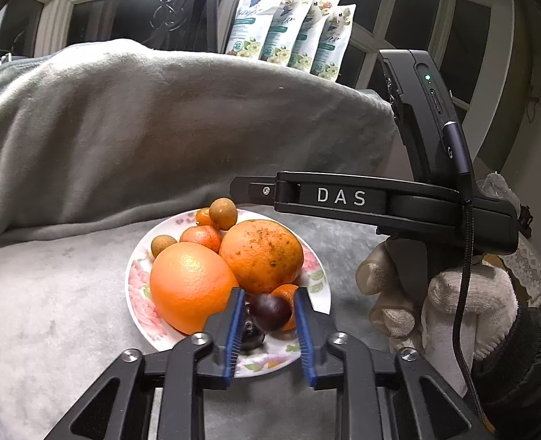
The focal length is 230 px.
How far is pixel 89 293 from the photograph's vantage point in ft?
0.525

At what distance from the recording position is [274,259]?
0.181 m

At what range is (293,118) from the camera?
0.284 m

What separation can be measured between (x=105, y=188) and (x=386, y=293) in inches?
11.29

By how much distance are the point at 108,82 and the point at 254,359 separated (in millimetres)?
272

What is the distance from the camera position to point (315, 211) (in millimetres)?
100

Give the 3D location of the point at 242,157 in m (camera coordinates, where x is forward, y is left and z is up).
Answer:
(0.289, 0.036, 0.080)

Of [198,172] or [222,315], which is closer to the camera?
[222,315]

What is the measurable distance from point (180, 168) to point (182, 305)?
173 mm

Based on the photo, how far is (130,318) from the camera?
0.158 meters

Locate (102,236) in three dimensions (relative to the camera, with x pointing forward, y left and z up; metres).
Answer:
(0.217, 0.192, -0.015)

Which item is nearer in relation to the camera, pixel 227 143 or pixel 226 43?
pixel 227 143

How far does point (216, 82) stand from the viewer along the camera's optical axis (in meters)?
0.212

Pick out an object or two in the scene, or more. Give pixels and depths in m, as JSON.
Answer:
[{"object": "plate", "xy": [136, 285], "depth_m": 0.160}]

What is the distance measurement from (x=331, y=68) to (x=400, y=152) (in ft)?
0.801

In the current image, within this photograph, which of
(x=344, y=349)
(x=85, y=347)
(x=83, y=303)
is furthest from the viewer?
(x=83, y=303)

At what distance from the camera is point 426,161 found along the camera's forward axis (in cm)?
9.0

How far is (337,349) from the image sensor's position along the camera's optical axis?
71mm
